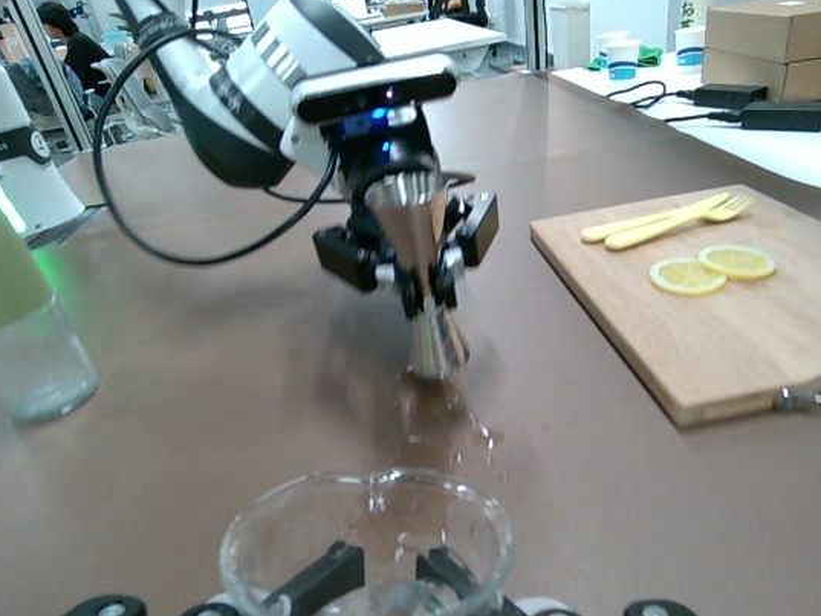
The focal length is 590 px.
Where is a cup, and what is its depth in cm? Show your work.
Pixel: (623, 51)
Edges: (623, 40), (623, 78)
Size in the image = 78 - 40 = 38 px
True size: about 7.4 cm
Depth = focal length * true size / size in the image = 590 * 7.4 / 38 = 114.9 cm
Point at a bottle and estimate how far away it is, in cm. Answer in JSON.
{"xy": [5, 317], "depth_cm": 42.3}
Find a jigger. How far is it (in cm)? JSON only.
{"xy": [405, 202], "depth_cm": 31.2}
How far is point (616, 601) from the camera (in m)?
0.271
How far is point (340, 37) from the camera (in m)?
0.403
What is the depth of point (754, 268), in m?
0.465
